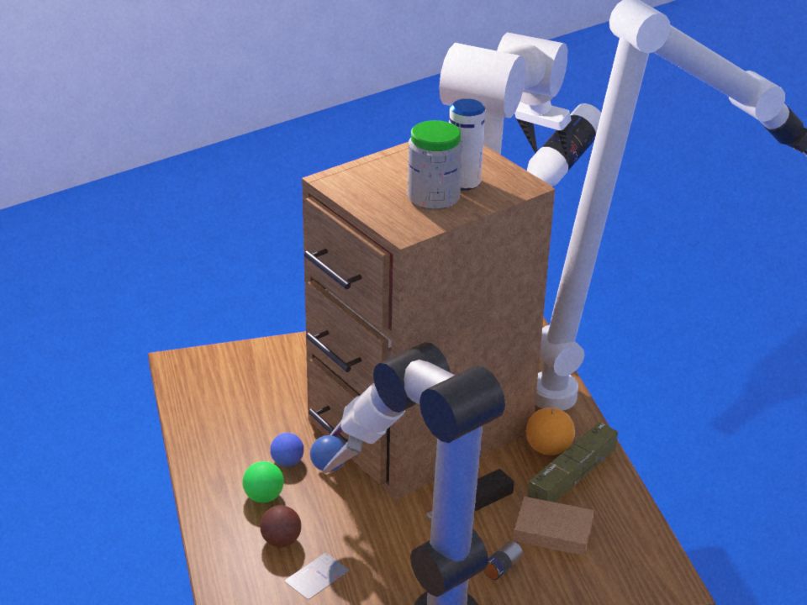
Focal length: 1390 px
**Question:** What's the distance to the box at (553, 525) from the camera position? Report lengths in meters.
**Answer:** 2.19 meters

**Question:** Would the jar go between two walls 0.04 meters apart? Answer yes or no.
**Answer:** no

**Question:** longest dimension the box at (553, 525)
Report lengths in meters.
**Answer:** 0.12 meters

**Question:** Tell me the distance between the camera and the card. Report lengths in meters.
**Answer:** 2.13 meters

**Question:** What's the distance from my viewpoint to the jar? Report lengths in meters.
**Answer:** 2.04 meters

